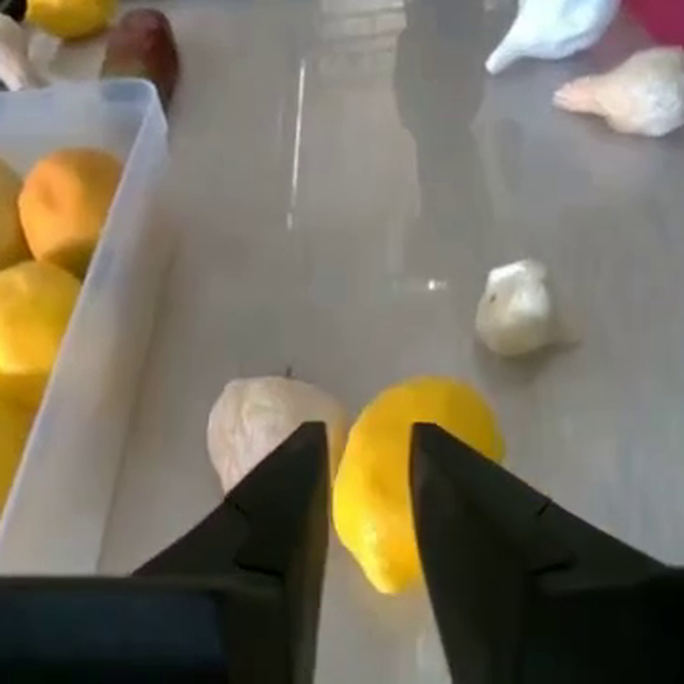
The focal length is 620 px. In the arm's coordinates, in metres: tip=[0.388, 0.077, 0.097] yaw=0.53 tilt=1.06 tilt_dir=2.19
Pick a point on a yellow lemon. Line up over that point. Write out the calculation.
Yellow lemon: at (25, 295)
Where the gripper would land: (407, 624)
Offset right in the picture ≈ -0.126 m
Offset up in the picture ≈ 0.103 m
Picture right, in the arm's axes = (cos(yaw), sin(yaw)) = (cos(0.53), sin(0.53)) = (0.863, 0.506)
Picture up, in the arm's axes = (-sin(yaw), cos(yaw)) = (-0.506, 0.863)
Move = offset right × picture right + offset up × picture up = -0.126 × (0.863, 0.506) + 0.103 × (-0.506, 0.863) = (-0.161, 0.025) m
Goal = tip + move = (0.388, 0.077) + (-0.161, 0.025) = (0.227, 0.102) m
Length of the move = √((-0.161)² + 0.025²) = 0.163 m
Already lined up (within 0.02 m)? 0.163 ≥ 0.02, so no
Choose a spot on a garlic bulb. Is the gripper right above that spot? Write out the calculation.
Garlic bulb: at (263, 409)
Where the gripper would land: (407, 624)
Offset right in the picture ≈ -0.038 m
Offset up in the picture ≈ 0.055 m
Picture right, in the arm's axes = (cos(yaw), sin(yaw)) = (cos(0.53), sin(0.53)) = (0.863, 0.506)
Picture up, in the arm's axes = (-sin(yaw), cos(yaw)) = (-0.506, 0.863)
Move = offset right × picture right + offset up × picture up = -0.038 × (0.863, 0.506) + 0.055 × (-0.506, 0.863) = (-0.061, 0.028) m
Goal = tip + move = (0.388, 0.077) + (-0.061, 0.028) = (0.327, 0.105) m
Length of the move = √((-0.061)² + 0.028²) = 0.067 m
Lined up (within 0.02 m)? 0.067 ≥ 0.02, so no
